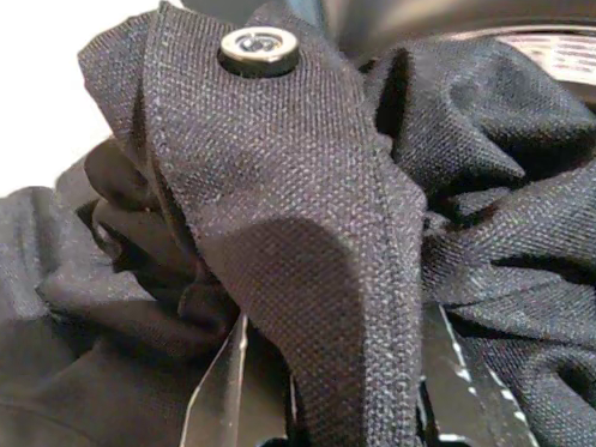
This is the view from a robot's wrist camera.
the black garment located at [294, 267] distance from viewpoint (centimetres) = 7.7
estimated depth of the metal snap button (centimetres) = 9.4
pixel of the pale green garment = pale green garment not visible
